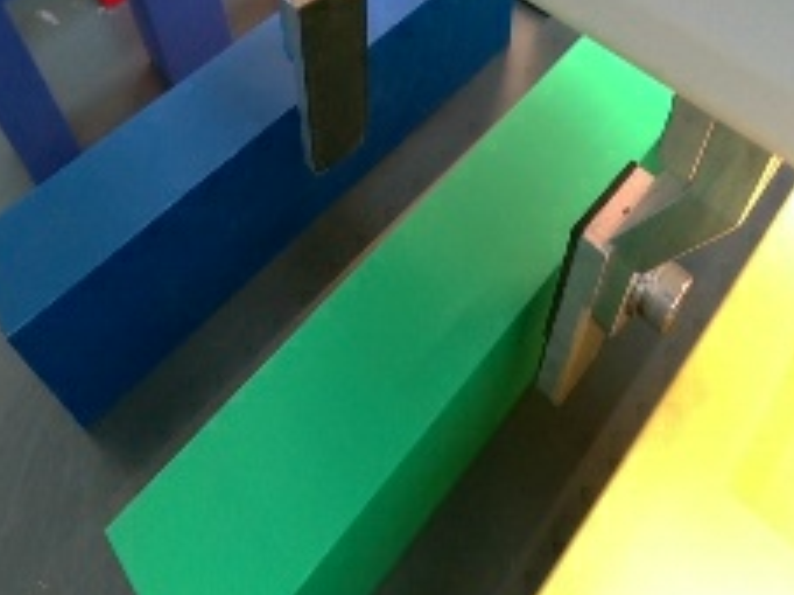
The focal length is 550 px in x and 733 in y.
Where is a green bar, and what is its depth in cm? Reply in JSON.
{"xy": [264, 537], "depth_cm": 11.0}
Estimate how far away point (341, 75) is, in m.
0.15
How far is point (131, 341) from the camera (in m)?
0.17
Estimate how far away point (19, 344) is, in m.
0.14
